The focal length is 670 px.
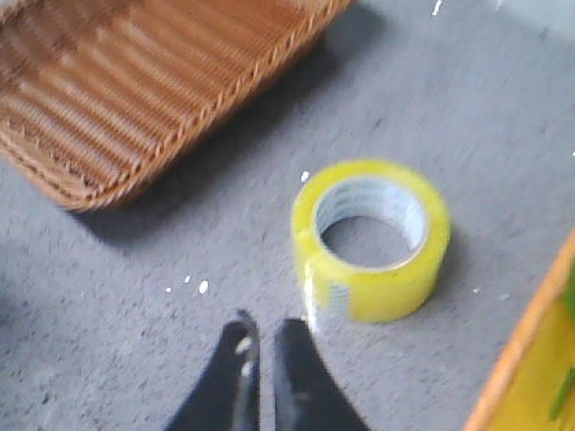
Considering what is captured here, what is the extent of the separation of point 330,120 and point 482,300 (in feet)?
0.67

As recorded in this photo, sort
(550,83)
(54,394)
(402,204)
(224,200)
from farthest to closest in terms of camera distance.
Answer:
(550,83), (224,200), (402,204), (54,394)

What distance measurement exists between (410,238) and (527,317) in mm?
129

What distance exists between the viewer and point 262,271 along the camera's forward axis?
20.05 inches

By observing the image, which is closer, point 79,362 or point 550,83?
point 79,362

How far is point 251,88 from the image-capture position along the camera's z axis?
1.742 feet

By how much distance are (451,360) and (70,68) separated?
0.42 metres

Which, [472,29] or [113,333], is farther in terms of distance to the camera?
[472,29]

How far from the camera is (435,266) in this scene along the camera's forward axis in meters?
0.46

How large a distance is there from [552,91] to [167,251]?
361 mm

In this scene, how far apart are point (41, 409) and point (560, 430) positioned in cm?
33.2

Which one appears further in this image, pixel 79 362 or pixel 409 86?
pixel 409 86

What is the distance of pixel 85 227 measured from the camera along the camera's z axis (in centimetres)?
53.7

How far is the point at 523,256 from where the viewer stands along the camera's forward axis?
50.8cm

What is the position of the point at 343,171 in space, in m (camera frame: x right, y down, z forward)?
(0.042, -0.033, 0.504)

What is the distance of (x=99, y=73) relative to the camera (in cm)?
61.8

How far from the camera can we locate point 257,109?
1.979 feet

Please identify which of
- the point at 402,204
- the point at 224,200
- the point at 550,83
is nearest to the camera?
the point at 402,204

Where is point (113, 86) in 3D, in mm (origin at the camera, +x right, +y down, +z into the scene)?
(-160, -119, 608)

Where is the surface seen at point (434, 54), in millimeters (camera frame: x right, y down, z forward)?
(137, -151, 633)

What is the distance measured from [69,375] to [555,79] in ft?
1.55

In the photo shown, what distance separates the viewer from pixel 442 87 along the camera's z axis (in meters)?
0.61

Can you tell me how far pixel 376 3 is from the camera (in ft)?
2.21
